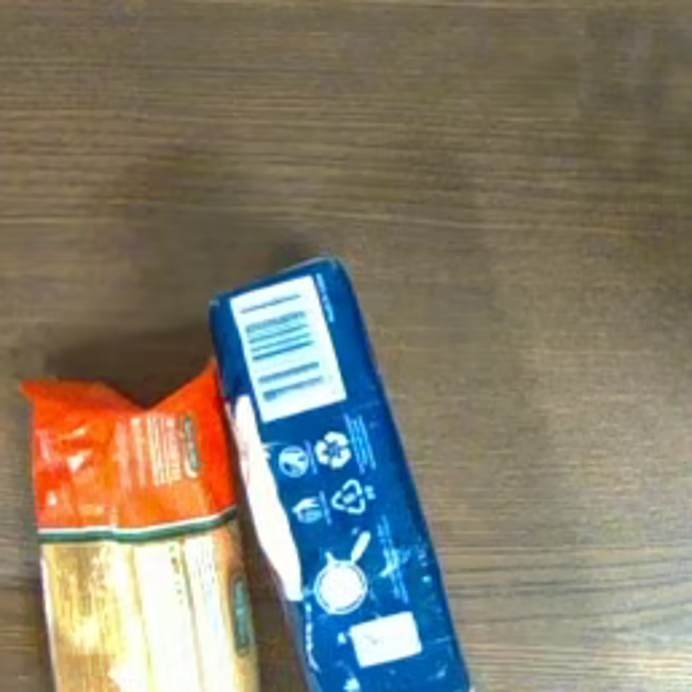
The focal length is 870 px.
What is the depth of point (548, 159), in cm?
39.4
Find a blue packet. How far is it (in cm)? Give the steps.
Position in the image: (333, 508)
Edge pixels: (261, 541), (415, 494)
Apparent size = √((415 − 261)² + (541 − 494)²) = 161 px
True size ≈ 5.7 cm
Distance from the camera = focal length × true size / apparent size = 870 × 5.7 / 161 = 30.8 cm
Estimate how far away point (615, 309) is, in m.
0.384
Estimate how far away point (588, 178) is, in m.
0.392
